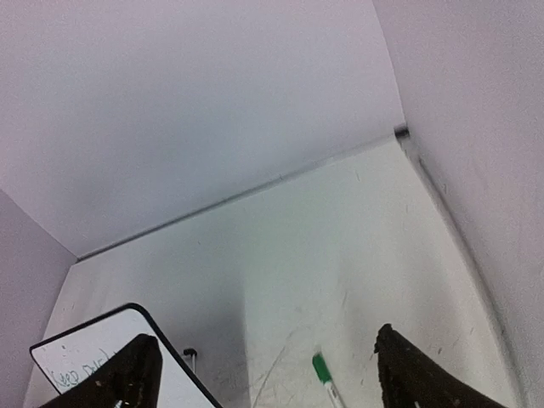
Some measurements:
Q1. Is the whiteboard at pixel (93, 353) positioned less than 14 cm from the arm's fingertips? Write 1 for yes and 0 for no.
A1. 0

